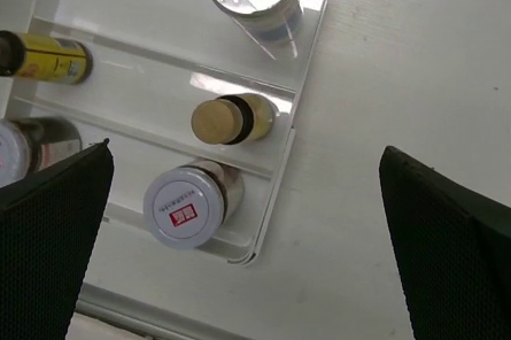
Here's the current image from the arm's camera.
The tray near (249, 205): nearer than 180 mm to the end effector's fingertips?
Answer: Nope
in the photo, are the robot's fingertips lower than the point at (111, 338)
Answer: Nope
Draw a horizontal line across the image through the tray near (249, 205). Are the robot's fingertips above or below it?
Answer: Above
